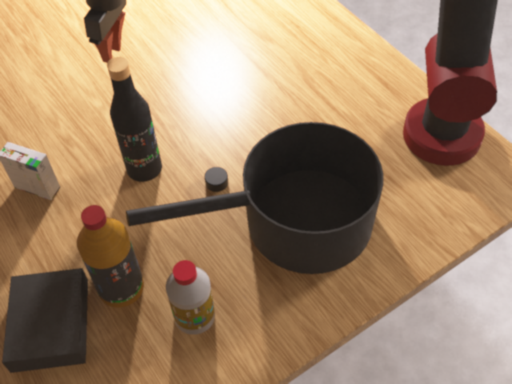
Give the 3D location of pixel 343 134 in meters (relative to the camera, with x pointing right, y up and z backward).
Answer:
(0.132, 0.086, -1.025)

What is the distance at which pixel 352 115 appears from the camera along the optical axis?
3.896ft

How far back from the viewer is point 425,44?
262.4cm

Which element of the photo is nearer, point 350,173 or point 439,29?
point 439,29

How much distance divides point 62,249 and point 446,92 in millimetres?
620

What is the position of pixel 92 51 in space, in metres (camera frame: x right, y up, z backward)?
(-0.312, 0.268, -1.304)

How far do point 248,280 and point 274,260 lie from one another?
49mm

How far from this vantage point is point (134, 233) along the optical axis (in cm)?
105.6

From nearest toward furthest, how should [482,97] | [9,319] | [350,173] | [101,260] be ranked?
[101,260]
[9,319]
[482,97]
[350,173]

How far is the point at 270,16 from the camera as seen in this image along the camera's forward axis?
1350mm

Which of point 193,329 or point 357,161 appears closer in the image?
point 193,329

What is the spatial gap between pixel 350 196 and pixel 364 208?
0.100 feet

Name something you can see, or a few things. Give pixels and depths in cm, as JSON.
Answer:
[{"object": "box", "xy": [46, 321], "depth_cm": 93.1}, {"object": "bottle", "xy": [190, 298], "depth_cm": 87.8}]

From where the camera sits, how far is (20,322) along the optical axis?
0.931m

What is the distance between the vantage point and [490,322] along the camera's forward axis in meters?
1.937

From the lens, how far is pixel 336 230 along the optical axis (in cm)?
91.2

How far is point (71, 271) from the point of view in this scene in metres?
0.976

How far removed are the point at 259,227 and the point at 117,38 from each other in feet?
1.229
